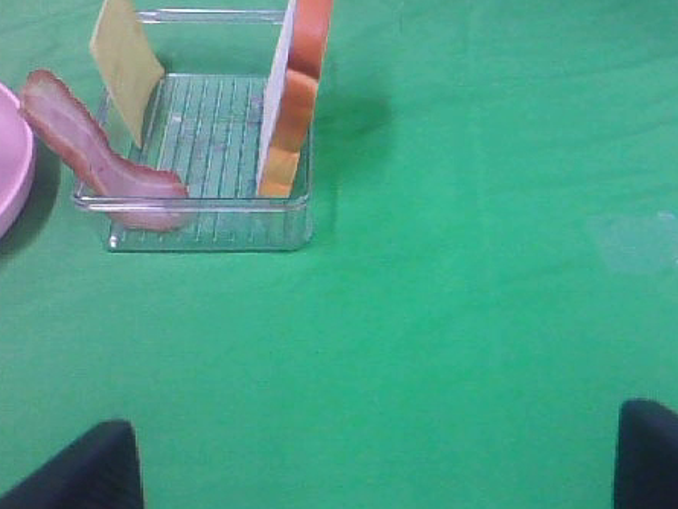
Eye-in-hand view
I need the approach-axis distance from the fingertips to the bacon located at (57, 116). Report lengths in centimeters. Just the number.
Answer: 32.5
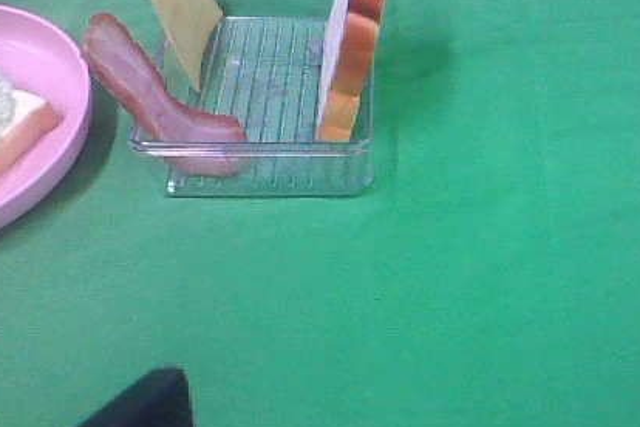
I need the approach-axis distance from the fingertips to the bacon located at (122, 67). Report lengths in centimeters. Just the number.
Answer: 32.9
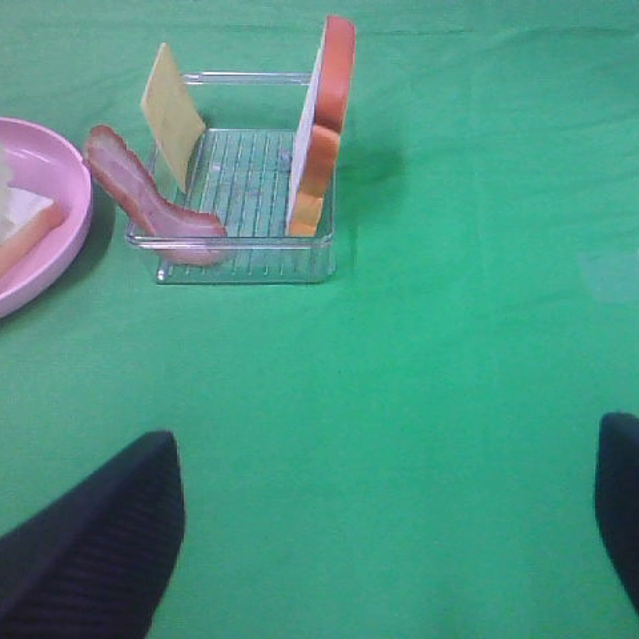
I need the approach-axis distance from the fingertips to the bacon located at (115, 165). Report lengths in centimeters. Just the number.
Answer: 32.7
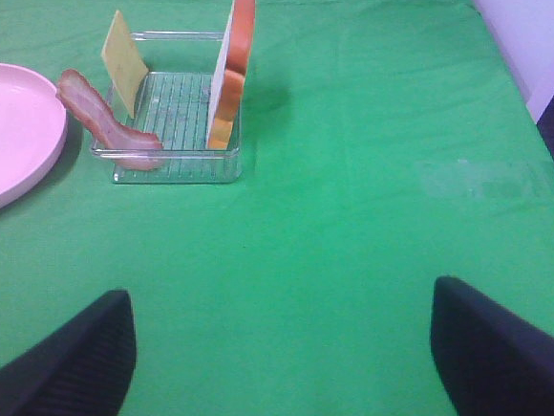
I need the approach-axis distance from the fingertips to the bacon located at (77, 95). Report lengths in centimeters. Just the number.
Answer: 32.3
